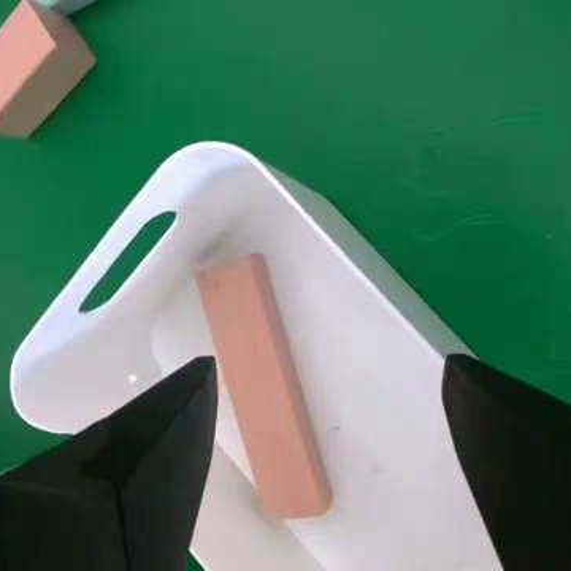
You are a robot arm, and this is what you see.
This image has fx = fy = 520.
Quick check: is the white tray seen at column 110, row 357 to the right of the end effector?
no

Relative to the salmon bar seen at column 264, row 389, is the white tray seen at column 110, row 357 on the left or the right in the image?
left

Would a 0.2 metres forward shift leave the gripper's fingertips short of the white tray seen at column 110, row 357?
no

